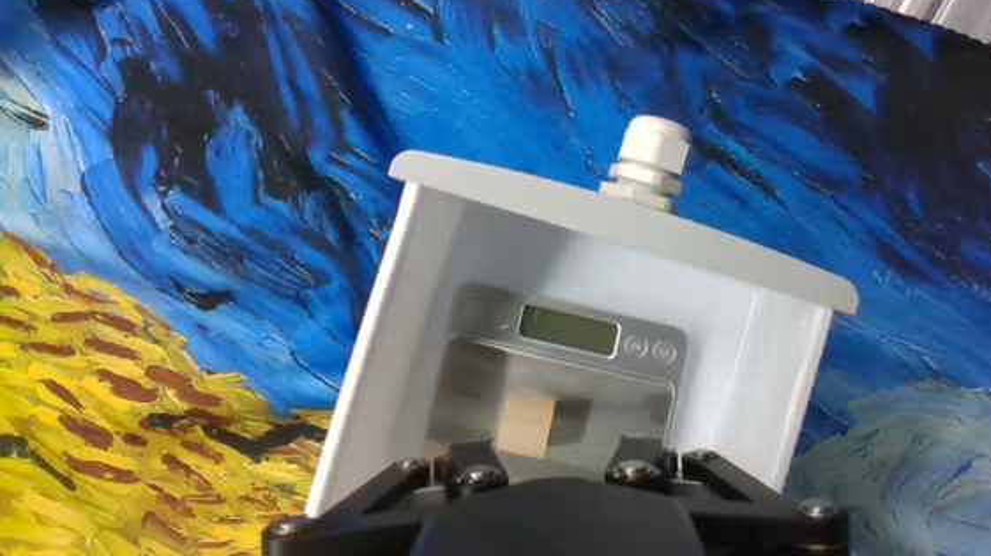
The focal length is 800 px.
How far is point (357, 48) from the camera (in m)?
0.466
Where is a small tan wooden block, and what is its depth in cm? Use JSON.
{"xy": [527, 408], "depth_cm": 33.4}
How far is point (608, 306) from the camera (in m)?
0.351
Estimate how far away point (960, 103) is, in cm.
45.9
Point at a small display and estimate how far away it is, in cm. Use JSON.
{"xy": [574, 332], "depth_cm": 34.5}
